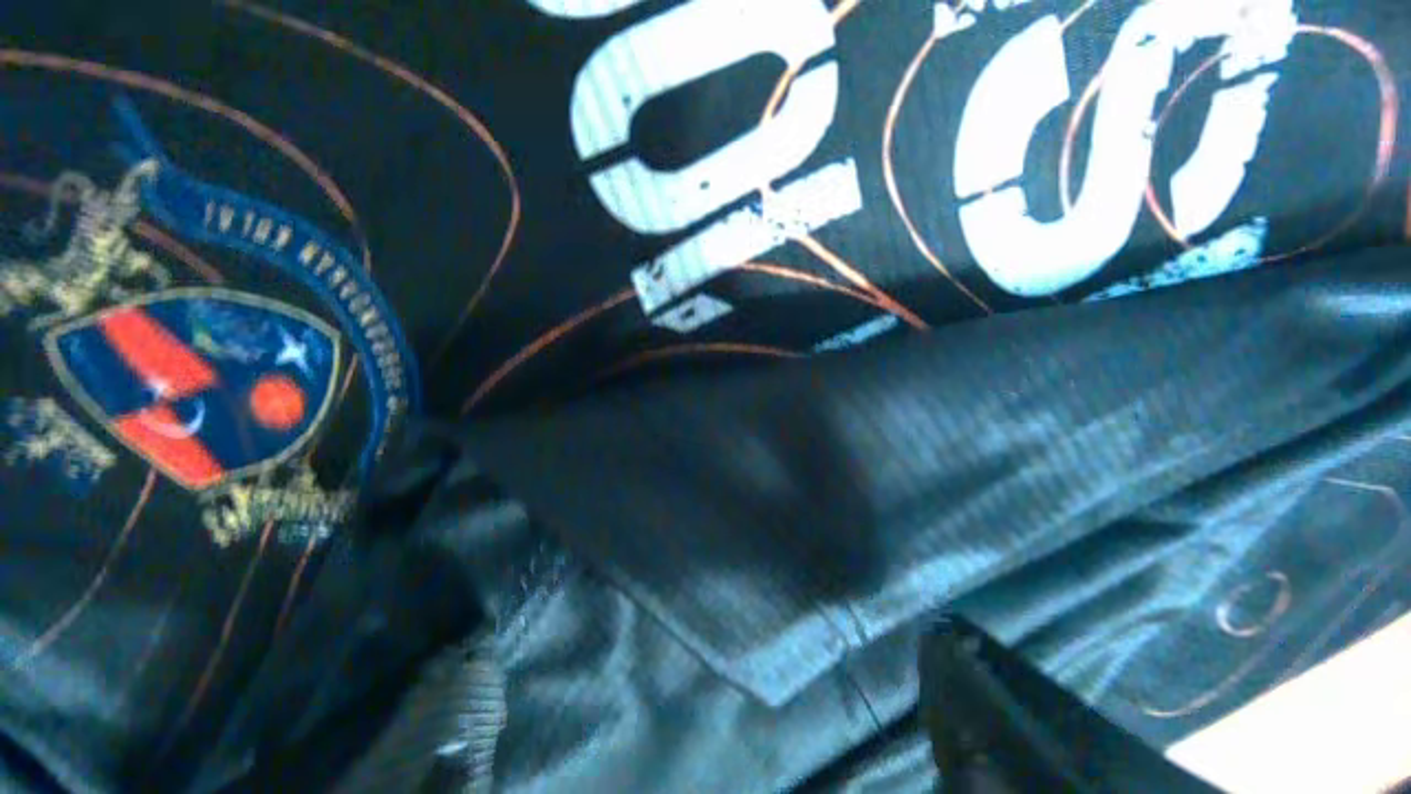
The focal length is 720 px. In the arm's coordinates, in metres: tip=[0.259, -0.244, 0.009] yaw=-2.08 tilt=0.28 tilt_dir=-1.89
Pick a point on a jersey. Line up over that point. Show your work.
Jersey: pixel (728, 486)
Spot straight below the gripper: (702, 653)
Error right in the image ~ 0.005 m
Error up in the image ~ 0.022 m
Image right, in the arm's axes = (cos(yaw), sin(yaw)) = (cos(-2.08), sin(-2.08)) = (-0.487, -0.873)
Image up, in the arm's axes = (-sin(yaw), cos(yaw)) = (0.873, -0.487)
Move = error right * image right + error up * image up = 0.005 * (-0.487, -0.873) + 0.022 * (0.873, -0.487) = (0.017, -0.015) m
Goal = tip + move = (0.259, -0.244) + (0.017, -0.015) = (0.276, -0.259) m
Length of the move = sqrt(0.017**2 + (-0.015)**2) = 0.023 m
Lined up before the move (within 0.02 m)? 0.023 >= 0.02, so no
